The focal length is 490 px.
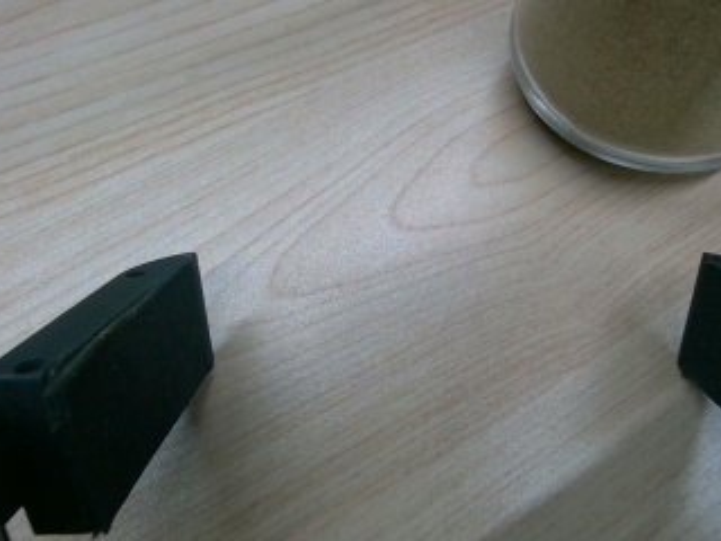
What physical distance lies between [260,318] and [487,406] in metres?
0.060

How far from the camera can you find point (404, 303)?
12.6 centimetres

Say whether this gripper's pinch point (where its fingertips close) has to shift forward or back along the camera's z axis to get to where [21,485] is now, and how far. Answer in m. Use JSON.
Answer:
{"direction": "back", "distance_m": 0.048}

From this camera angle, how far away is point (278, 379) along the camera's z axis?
0.120 meters

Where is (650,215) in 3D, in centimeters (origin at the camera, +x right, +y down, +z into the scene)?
(8.2, -1.6, 13.2)

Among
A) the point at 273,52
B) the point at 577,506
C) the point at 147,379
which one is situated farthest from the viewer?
the point at 273,52

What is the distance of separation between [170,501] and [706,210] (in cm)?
15.8

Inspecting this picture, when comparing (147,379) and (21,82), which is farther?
(21,82)

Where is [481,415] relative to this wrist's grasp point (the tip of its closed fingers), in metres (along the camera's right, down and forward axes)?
(0.009, 0.033, 0.004)

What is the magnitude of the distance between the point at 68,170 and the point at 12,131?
23 millimetres

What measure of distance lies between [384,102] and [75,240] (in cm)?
9.4

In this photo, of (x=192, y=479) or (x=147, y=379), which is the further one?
(x=192, y=479)

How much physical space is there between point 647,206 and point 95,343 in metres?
0.137

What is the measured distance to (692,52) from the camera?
93mm

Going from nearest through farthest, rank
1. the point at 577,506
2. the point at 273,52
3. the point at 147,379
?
the point at 147,379
the point at 577,506
the point at 273,52

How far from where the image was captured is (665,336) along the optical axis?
0.119 meters

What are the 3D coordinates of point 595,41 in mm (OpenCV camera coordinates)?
(53, -52, 106)

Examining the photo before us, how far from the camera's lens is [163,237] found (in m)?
0.135

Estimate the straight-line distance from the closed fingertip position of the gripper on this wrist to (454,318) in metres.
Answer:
0.018

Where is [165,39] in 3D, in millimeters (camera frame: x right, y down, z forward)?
(-62, -74, 162)

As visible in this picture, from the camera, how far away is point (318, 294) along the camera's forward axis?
128mm

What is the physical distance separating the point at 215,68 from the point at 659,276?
144mm

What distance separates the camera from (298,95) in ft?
0.496

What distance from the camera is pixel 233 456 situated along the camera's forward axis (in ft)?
0.376

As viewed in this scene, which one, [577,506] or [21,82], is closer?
[577,506]

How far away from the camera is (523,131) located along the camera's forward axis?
144 mm

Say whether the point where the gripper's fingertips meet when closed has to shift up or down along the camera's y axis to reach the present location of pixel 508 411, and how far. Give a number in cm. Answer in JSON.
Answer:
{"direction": "down", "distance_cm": 3.2}
